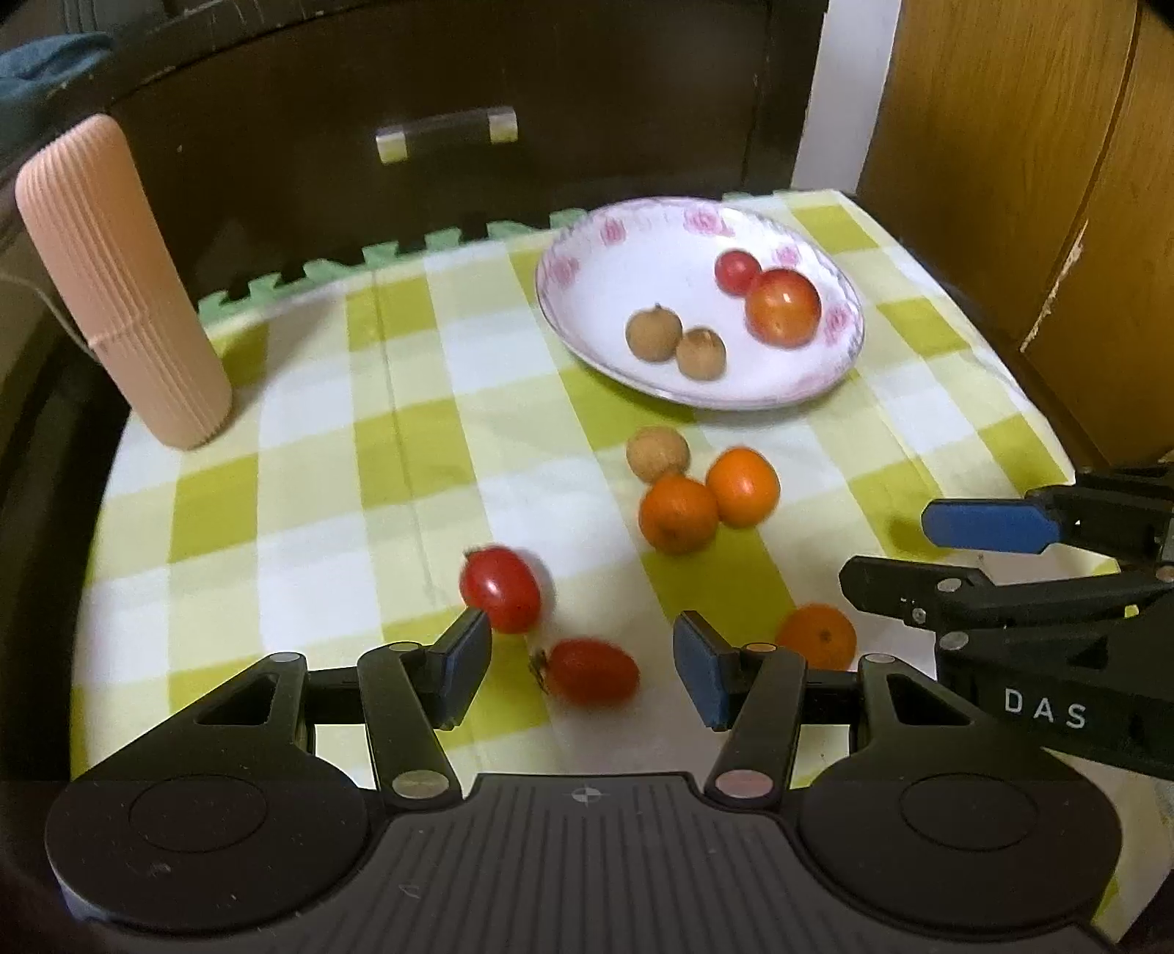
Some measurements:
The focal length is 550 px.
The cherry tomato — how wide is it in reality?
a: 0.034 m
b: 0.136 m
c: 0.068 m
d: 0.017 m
a: 0.034 m
